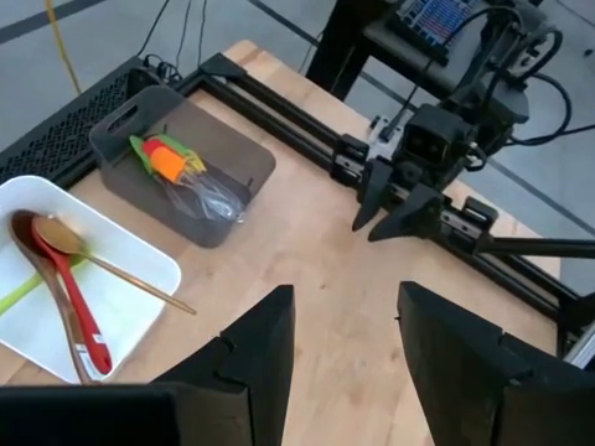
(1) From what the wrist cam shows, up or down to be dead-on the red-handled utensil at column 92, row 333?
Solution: Down.
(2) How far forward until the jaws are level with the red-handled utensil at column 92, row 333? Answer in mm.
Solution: About 205 millimeters.
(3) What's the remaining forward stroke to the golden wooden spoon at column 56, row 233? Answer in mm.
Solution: About 294 millimeters.
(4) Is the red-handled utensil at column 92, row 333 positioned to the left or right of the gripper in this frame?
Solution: Left.
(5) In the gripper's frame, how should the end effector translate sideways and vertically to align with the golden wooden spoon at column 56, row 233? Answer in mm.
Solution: 274 millimeters to the left, 94 millimeters down.
